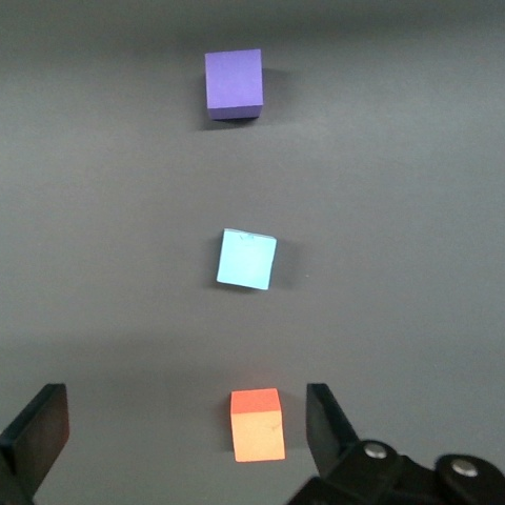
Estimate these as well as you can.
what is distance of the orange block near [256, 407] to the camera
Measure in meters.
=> Around 0.500m.
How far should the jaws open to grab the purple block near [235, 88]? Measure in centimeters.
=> Around 6.0cm.
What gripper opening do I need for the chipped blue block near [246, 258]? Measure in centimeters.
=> Around 6.1cm.
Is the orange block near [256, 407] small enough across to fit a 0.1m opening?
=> Yep.
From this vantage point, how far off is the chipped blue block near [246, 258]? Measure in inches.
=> Around 19.0in.
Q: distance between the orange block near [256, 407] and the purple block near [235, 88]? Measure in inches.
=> Around 14.8in.
